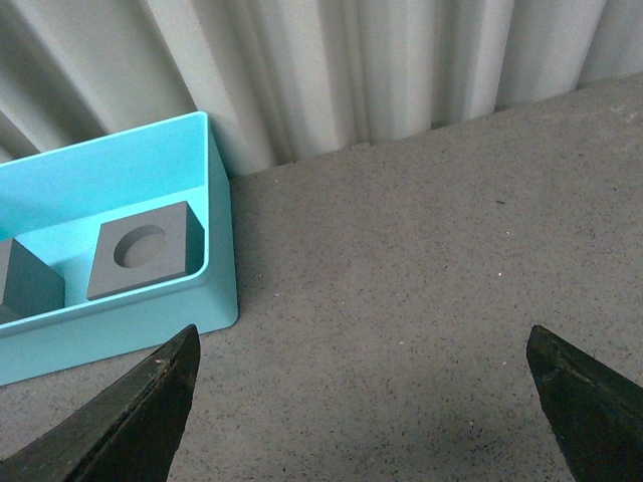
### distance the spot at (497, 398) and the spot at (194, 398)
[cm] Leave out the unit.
25.5

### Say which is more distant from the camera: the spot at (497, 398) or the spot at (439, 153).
spot at (439, 153)

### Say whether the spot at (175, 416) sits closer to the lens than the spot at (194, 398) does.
Yes

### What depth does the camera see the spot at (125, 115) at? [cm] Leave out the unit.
45.8

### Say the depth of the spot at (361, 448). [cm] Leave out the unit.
30.7

